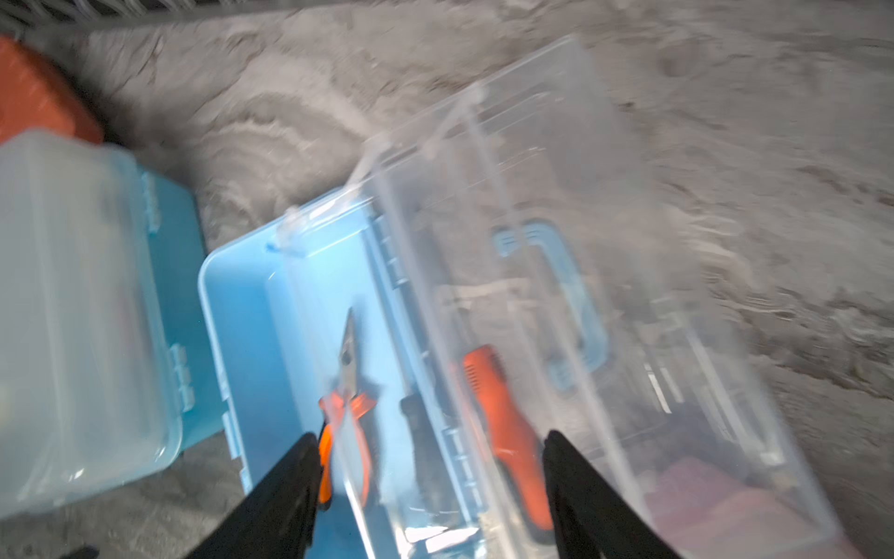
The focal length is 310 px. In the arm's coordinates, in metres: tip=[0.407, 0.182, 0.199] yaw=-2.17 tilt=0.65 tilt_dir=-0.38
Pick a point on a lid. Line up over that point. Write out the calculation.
Lid: pixel (91, 426)
Spot straight below the gripper: (471, 374)
Error right in the picture ≈ -0.277 m
Error up in the picture ≈ -0.032 m
Picture right, in the arm's axes = (cos(yaw), sin(yaw)) = (cos(-2.17), sin(-2.17)) = (-0.564, -0.826)
Picture up, in the arm's axes = (-sin(yaw), cos(yaw)) = (0.826, -0.564)
Move = error right × picture right + error up × picture up = -0.277 × (-0.564, -0.826) + (-0.032) × (0.826, -0.564) = (0.130, 0.247) m
New position = tip + move = (0.407, 0.182) + (0.130, 0.247) = (0.537, 0.429) m
Length of the move = √(0.130² + 0.247²) = 0.279 m
Lined up already (within 0.02 m)? 0.279 ≥ 0.02, so no
